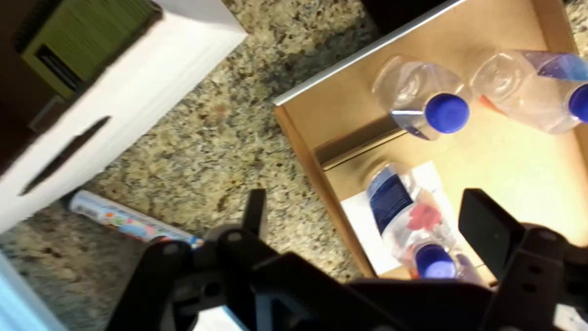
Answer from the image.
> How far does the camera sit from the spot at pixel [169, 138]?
~49.3cm
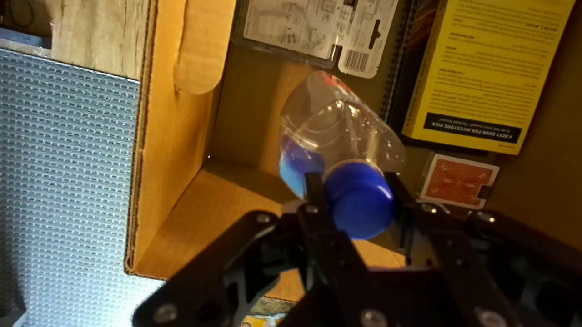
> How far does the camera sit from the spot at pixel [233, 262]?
~9.7cm
